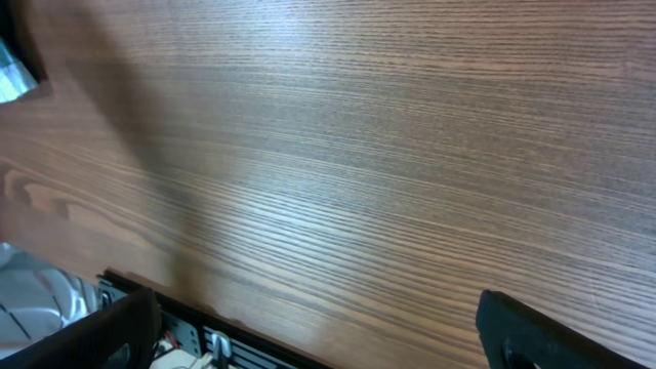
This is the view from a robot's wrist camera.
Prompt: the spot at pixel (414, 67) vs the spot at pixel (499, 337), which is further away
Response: The spot at pixel (414, 67)

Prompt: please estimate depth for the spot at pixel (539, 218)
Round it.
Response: 24 centimetres

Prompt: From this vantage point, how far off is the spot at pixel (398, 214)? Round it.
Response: 29 centimetres

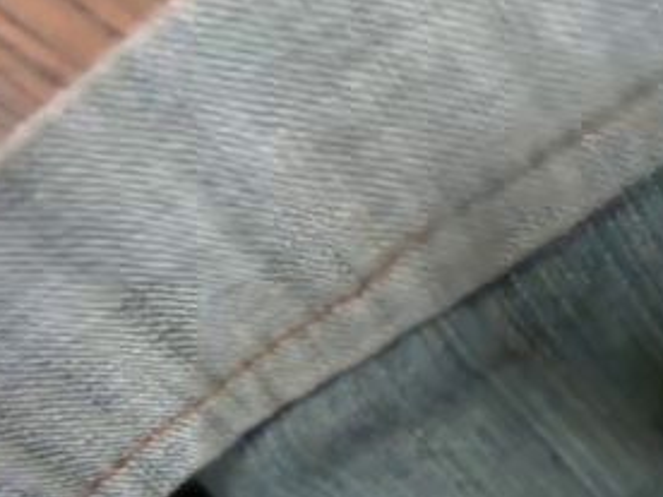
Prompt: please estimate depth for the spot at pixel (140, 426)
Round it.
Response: 10 centimetres

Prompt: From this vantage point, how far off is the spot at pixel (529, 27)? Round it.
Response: 8 centimetres

